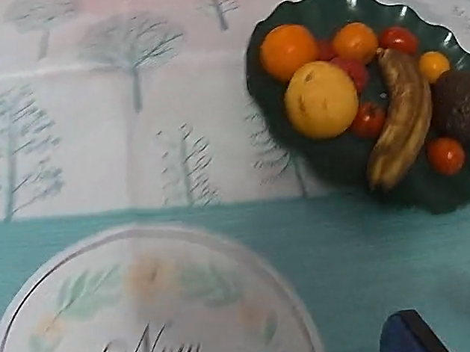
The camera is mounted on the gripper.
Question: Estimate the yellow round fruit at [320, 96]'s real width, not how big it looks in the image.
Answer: 0.052 meters.

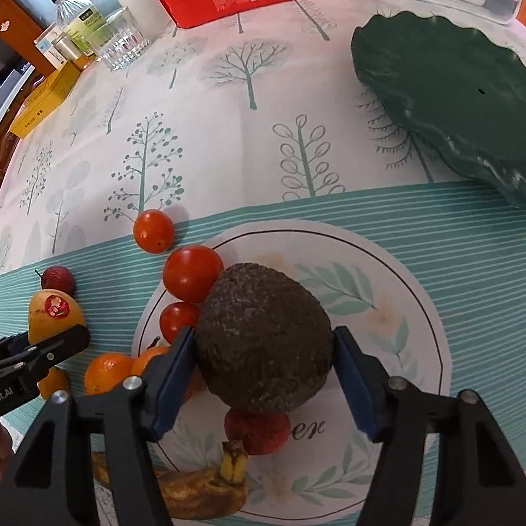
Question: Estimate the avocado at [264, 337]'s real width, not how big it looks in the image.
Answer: 0.054 meters.

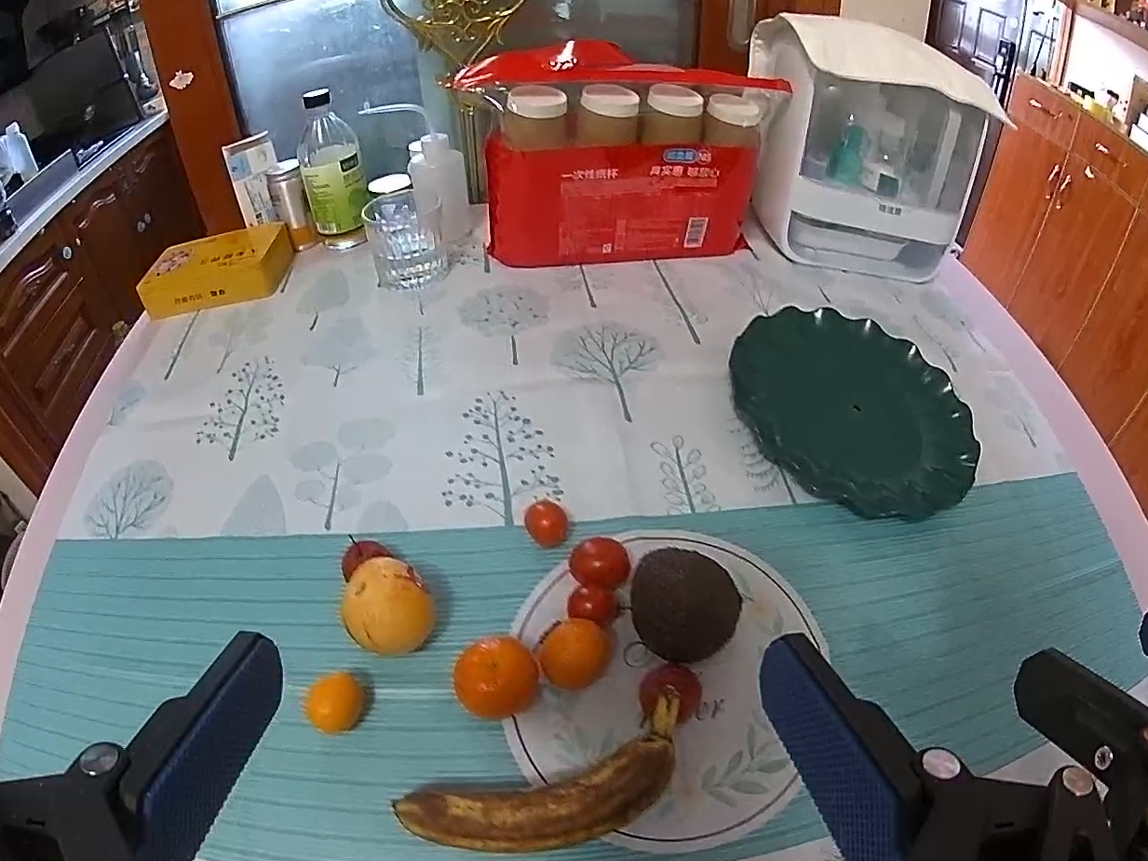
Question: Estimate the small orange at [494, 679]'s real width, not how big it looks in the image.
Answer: 0.046 meters.

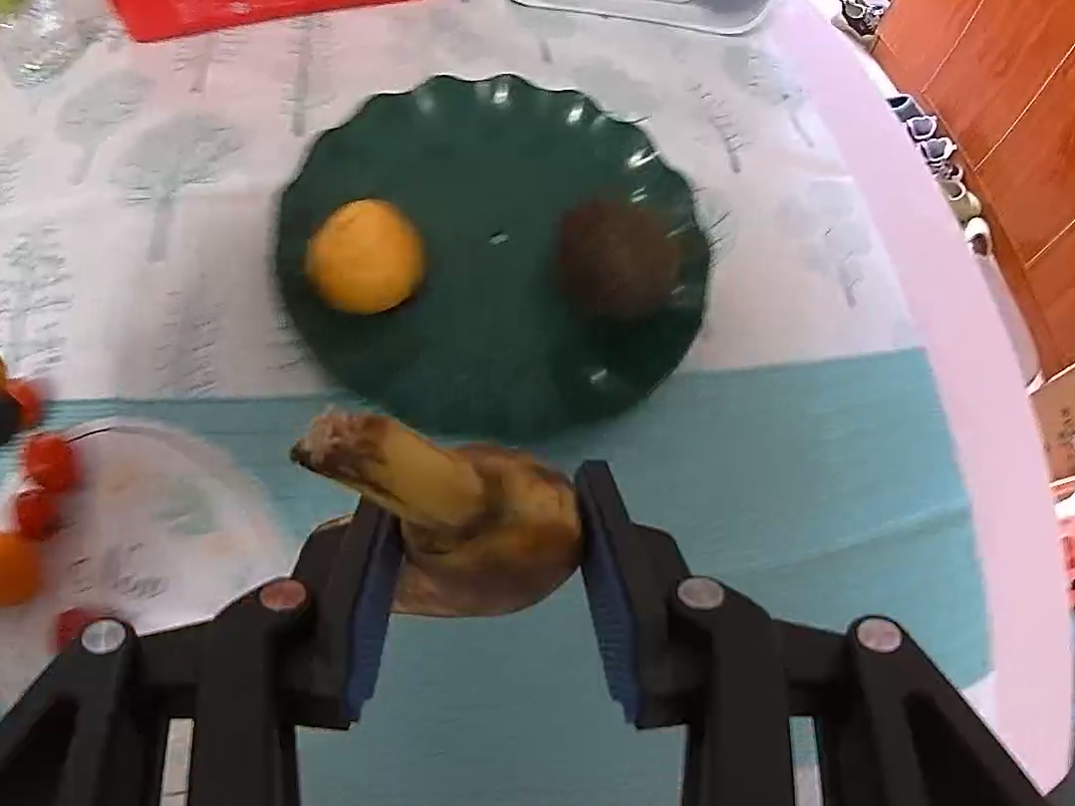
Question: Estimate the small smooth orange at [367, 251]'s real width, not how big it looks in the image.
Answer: 0.056 meters.

